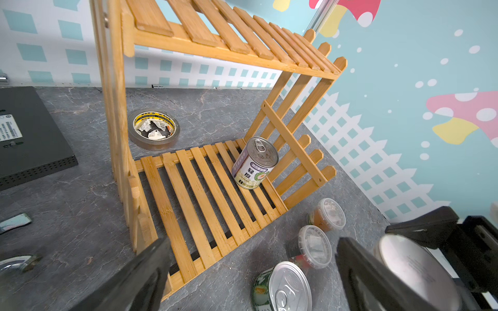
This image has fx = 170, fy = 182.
The approach-axis offset between the TCP and the tin near x=256, y=161 is 22.6 cm.
The sideways correction needed to align the end effector with the tin near x=256, y=161 is 1.1 cm to the right.
